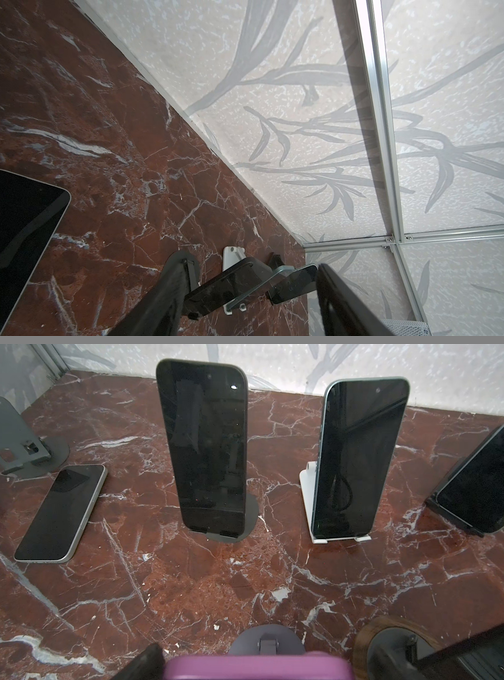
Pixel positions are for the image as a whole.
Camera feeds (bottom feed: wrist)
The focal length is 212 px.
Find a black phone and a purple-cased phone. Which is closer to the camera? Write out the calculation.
Black phone: at (206, 448), depth ~ 18.7 cm
Purple-cased phone: at (258, 669), depth ~ 7.2 cm
Comparison: 7.2 < 18.7
Closer: purple-cased phone
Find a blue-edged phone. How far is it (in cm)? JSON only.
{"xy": [358, 454], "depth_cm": 20.0}
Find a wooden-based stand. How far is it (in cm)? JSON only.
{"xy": [360, 636], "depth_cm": 21.7}
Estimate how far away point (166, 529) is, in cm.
28.4
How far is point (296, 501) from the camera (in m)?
0.30
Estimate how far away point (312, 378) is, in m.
0.43
